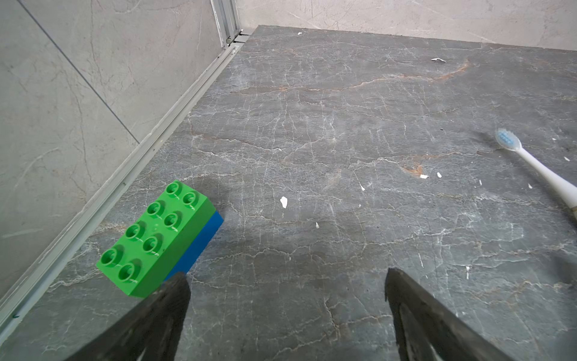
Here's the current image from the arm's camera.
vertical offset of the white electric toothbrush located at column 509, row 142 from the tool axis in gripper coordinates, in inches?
1.1 inches up.
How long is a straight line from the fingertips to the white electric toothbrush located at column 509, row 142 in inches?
9.1 inches.
